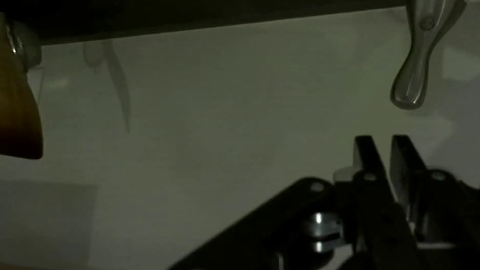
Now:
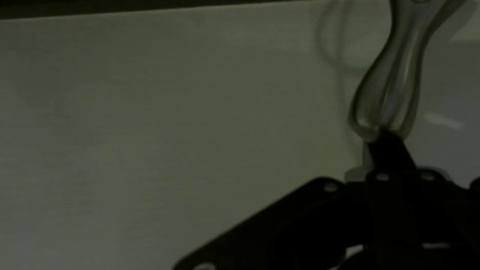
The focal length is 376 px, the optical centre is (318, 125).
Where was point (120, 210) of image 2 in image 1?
[234, 164]
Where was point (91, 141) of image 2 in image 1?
[207, 119]
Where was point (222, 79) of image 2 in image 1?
[294, 72]
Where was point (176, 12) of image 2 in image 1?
[256, 26]
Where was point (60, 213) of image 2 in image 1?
[193, 168]
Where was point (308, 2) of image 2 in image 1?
[351, 14]
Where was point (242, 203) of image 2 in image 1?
[316, 154]
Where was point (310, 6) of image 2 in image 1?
[352, 17]
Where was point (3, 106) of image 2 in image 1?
[140, 99]
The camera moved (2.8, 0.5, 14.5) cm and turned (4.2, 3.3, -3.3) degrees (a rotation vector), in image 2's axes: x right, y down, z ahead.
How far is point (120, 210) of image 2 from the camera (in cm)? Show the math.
In image 1: (234, 164)
Lens distortion: small
Corrected for the turn = (234, 164) rotated by (-4.2, -3.3, 3.3) degrees = (207, 187)
Shift in x = 207 - 120 = 87 px
Pixels from centre = 207 - 318 = -111 px
Depth = (focal length * move right - pixels from centre * move ahead) / shift = (376 * 2.8 - (-111) * 14.5) / 87 = (1052.8 - (-1609.5)) / 87 = 2662.3 / 87 = 30.6 cm
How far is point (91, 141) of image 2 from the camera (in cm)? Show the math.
In image 1: (207, 119)
Lens distortion: small
Corrected for the turn = (207, 119) rotated by (-4.2, -3.3, 3.3) degrees = (183, 140)
Shift in x = 183 - 91 = 92 px
Pixels from centre = 183 - 318 = -135 px
Depth = (focal length * move right - pixels from centre * move ahead) / shift = (376 * 2.8 - (-135) * 14.5) / 92 = (1052.8 - (-1957.5)) / 92 = 3010.3 / 92 = 32.7 cm
